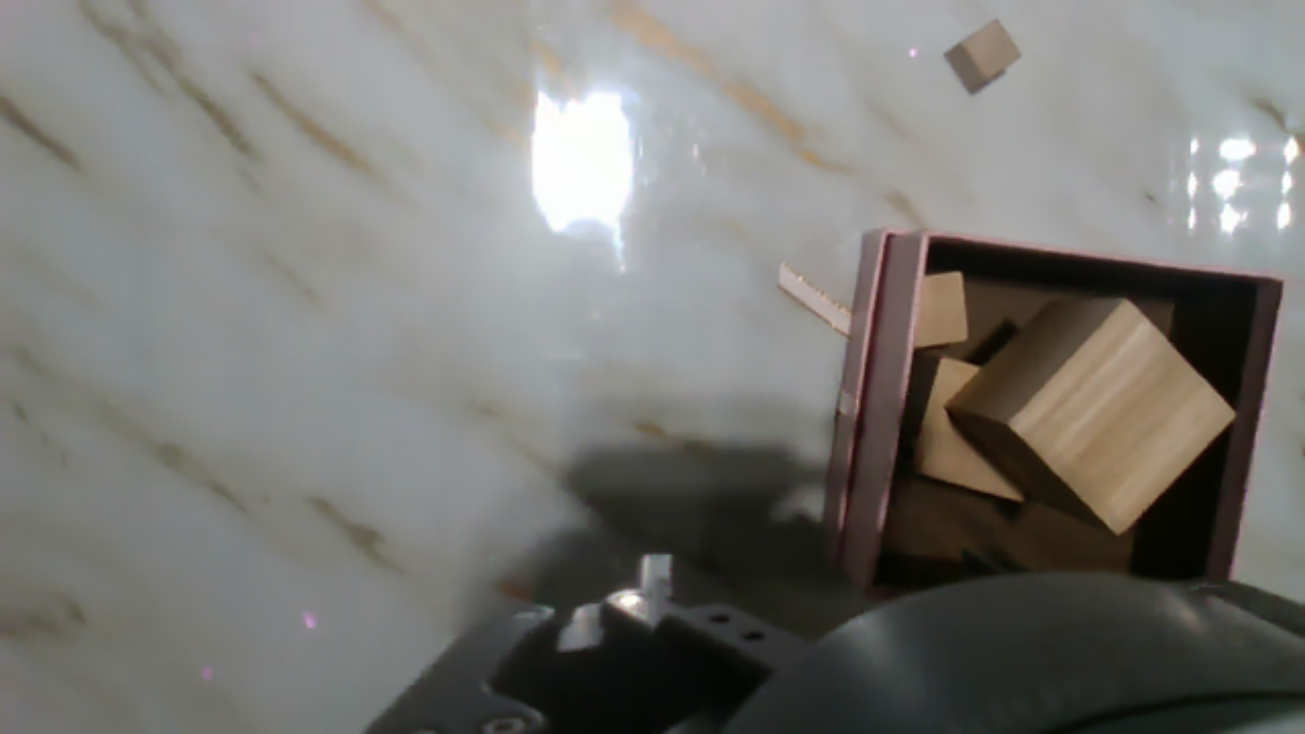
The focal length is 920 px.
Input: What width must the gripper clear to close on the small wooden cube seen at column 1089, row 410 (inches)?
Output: I'd say 3.0 in.
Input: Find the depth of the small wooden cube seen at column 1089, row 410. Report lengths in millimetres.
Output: It's roughly 316 mm from the lens.
